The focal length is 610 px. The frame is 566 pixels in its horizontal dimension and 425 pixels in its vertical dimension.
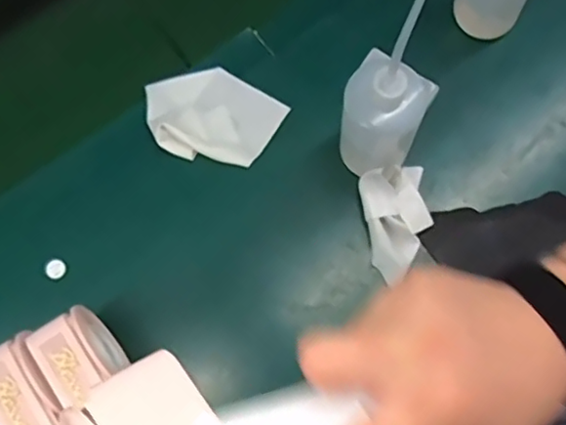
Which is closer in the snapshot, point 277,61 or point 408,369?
point 408,369

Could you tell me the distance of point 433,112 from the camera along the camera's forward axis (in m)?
0.723

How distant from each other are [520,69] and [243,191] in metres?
0.371

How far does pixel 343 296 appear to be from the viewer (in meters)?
0.656

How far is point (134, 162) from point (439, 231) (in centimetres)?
36.1

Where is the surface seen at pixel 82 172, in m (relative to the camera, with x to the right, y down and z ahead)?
(-0.230, -0.045, 0.730)

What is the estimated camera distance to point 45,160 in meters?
0.729

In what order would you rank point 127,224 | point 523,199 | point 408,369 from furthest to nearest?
point 127,224 > point 523,199 > point 408,369

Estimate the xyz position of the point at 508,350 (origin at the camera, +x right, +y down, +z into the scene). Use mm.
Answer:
(98, 59, 255)

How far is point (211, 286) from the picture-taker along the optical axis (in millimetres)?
733

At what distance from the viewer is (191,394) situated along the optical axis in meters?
0.286

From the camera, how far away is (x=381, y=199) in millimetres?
644

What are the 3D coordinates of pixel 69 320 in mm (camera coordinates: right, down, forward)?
(-196, 101, 575)

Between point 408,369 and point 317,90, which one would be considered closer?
point 408,369

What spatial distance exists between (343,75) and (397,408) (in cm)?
50.0

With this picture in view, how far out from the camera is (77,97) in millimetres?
742

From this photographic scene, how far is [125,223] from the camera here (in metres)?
0.733

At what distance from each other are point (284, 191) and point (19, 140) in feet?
1.015

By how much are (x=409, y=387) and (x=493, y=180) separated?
1.578 ft

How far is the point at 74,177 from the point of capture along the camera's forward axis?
0.729 metres

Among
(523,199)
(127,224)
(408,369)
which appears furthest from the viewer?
(127,224)

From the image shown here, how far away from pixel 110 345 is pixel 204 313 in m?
0.135
